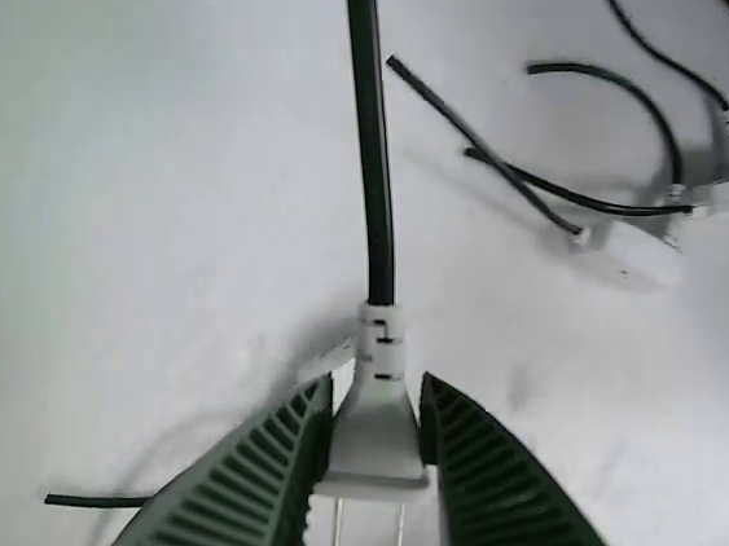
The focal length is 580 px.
Where along the depth axis is the point at (692, 216), counting from the camera?
Roughly 32.2 cm
What distance separates the point at (126, 205) from the camera?
Roughly 27.9 cm
What's the additional depth of the point at (711, 471) compared with the point at (66, 387)?
Roughly 5.0 cm
Camera distance of the point at (250, 73)?
Roughly 29.2 cm
is the point at (553, 186) closer than 20 cm to the camera
Nope
